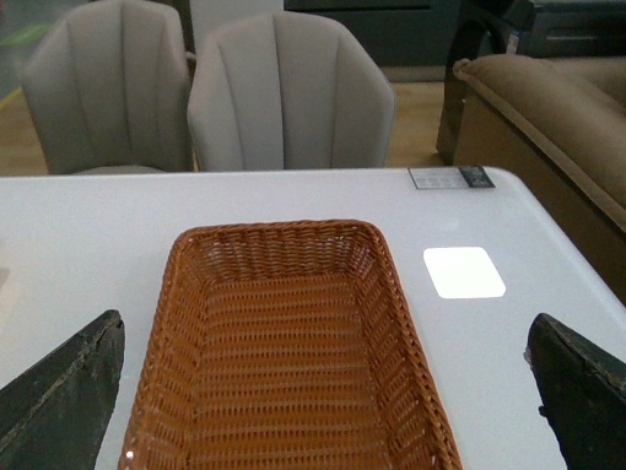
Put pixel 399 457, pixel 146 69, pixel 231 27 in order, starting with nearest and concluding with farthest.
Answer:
pixel 399 457, pixel 231 27, pixel 146 69

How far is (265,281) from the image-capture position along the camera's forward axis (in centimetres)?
58.2

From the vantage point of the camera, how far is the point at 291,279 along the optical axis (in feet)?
1.920

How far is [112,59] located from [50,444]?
4.651 feet

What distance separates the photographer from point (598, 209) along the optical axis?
3.382 feet

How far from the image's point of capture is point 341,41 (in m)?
1.109

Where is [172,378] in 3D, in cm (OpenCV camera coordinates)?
(-12.4, 12.6, 42.8)

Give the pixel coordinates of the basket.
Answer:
(157, 409)

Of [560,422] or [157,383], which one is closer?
[560,422]

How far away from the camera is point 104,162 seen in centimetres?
142.1

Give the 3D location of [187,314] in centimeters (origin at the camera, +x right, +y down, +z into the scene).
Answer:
(-12.9, 8.2, 49.8)

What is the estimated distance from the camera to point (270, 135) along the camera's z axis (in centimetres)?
115.9

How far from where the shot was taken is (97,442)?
8.8cm

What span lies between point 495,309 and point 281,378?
273mm

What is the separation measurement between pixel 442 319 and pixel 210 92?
2.323ft

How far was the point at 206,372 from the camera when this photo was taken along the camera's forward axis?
47.2 centimetres

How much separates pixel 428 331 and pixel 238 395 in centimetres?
22.0

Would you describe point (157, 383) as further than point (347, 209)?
No
